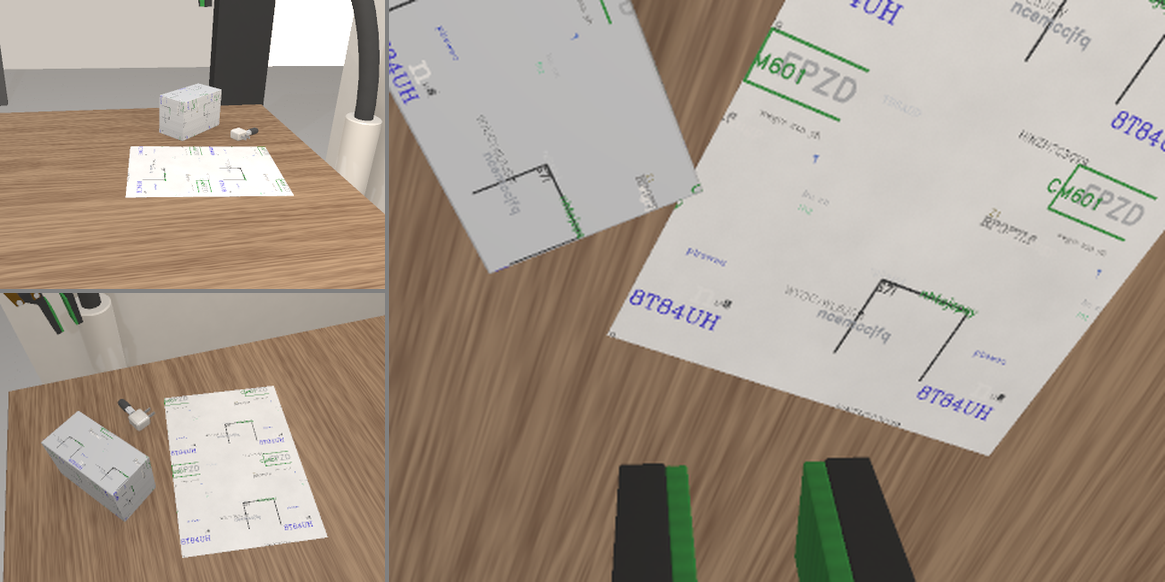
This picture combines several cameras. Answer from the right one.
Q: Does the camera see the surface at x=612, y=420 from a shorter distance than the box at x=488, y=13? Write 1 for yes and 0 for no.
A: 0
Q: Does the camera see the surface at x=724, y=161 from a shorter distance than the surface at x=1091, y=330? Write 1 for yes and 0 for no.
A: 1
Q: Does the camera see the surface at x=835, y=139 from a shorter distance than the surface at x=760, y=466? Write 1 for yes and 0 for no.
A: 1
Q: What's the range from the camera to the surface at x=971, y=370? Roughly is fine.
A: 51 centimeters.
